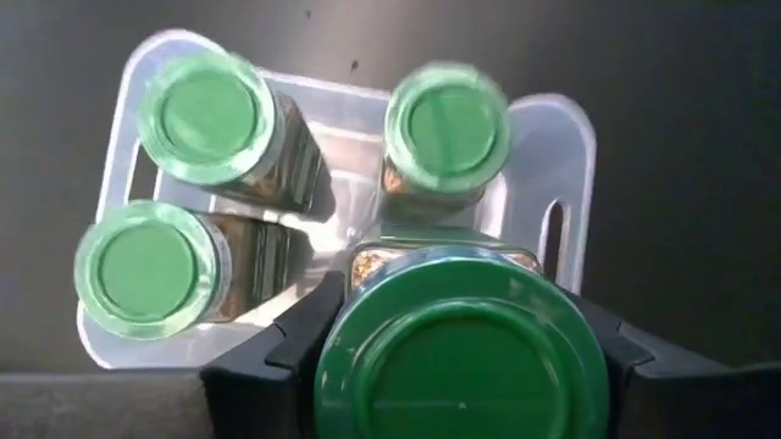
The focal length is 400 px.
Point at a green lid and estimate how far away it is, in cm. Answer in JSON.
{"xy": [446, 116], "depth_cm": 13.3}
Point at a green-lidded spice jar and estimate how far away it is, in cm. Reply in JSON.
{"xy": [461, 357], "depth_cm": 6.0}
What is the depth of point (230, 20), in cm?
24.0
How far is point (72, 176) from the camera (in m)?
0.23
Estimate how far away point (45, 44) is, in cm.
23.1
